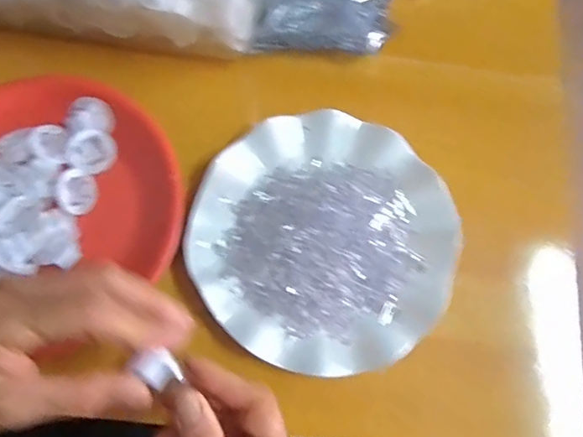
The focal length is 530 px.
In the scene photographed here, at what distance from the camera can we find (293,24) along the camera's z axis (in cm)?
41.3

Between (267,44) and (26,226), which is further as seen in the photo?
(267,44)

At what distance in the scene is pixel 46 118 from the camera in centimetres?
39.5

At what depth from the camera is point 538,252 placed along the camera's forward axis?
0.44 metres

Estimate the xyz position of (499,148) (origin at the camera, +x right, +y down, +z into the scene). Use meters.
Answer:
(0.178, -0.060, 0.452)

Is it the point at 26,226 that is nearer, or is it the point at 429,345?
the point at 26,226

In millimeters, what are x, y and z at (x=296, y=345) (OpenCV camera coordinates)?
(3, 84, 366)

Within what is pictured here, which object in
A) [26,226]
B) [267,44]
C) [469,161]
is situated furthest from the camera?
[469,161]

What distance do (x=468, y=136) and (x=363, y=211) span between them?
144mm

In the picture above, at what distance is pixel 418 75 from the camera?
0.46 meters

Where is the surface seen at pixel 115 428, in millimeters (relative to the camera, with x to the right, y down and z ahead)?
(-143, 169, 449)

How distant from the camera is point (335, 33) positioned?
1.377 feet

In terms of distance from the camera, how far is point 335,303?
0.37m

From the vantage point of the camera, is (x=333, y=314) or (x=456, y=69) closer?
(x=333, y=314)

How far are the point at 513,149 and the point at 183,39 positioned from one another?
0.29 m

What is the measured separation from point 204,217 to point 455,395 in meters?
0.24

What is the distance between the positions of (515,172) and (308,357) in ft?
0.78

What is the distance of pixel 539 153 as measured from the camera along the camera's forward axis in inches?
17.22

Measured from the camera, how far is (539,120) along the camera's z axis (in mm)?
435

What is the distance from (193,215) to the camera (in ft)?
1.23

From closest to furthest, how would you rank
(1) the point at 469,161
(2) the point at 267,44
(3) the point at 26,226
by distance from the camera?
(3) the point at 26,226
(2) the point at 267,44
(1) the point at 469,161

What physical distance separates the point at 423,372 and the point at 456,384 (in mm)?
26

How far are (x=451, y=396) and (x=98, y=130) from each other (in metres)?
0.34
